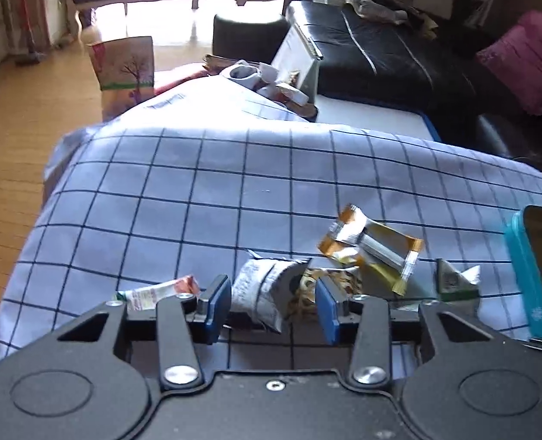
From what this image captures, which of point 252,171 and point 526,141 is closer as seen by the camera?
point 252,171

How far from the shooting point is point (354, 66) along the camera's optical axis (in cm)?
99.5

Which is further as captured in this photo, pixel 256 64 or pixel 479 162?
pixel 256 64

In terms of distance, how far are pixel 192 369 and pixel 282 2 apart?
2.48 m

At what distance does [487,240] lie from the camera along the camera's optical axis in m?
0.28

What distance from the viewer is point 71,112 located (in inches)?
49.33

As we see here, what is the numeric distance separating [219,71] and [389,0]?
1231 millimetres

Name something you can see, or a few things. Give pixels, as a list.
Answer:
- grey-and-white packet (263, 291)
- small orange-and-white packet (159, 291)

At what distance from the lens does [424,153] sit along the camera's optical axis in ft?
1.05

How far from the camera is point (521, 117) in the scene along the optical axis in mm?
1045

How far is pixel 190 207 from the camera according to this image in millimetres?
252

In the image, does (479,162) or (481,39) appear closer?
(479,162)

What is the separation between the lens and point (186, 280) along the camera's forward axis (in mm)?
205

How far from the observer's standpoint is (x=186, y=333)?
78mm

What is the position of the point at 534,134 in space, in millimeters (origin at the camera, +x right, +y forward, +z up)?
(1111, 985, 346)

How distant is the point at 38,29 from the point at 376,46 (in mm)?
2204

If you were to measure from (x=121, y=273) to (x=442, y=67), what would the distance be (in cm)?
141.8

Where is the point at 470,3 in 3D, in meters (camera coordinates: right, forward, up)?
(1.351, 1.492, 1.452)
